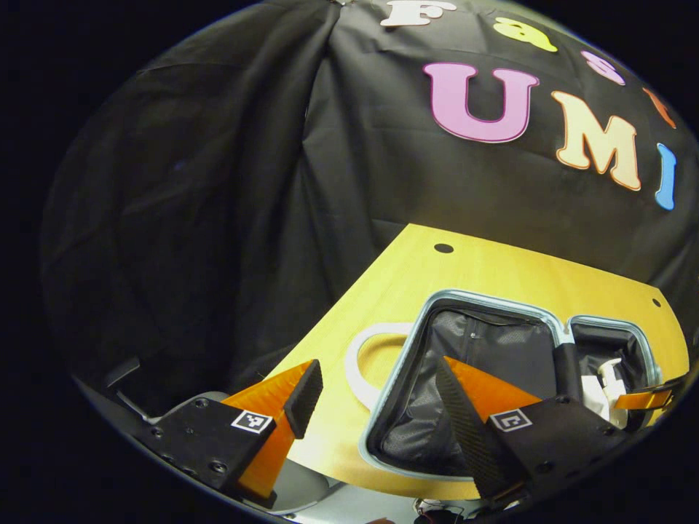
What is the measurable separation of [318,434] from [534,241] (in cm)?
75.5

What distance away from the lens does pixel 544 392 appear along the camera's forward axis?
0.161 meters

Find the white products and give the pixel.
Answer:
(615, 396)

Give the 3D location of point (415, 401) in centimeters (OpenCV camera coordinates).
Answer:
(6.8, 17.7, 20.9)

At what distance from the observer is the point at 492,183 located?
1.722 ft

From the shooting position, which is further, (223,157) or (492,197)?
(492,197)

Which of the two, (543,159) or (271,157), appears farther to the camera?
(271,157)

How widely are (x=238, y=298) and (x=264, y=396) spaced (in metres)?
0.659

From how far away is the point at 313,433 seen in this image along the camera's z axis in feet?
0.632

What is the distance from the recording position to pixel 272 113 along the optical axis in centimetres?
51.1

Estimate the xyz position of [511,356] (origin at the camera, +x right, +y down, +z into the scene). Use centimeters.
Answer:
(20.9, 14.3, 22.9)

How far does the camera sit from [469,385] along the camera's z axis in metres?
0.091

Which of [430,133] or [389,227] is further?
[389,227]

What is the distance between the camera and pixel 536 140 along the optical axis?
376 mm

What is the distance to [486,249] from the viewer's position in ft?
1.868

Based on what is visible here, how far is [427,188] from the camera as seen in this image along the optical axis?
646 millimetres

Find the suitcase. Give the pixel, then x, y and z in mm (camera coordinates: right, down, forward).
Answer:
[416, 343], at (80, 113, 260)

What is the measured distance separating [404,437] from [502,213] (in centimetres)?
66.5

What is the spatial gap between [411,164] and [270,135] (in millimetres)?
427
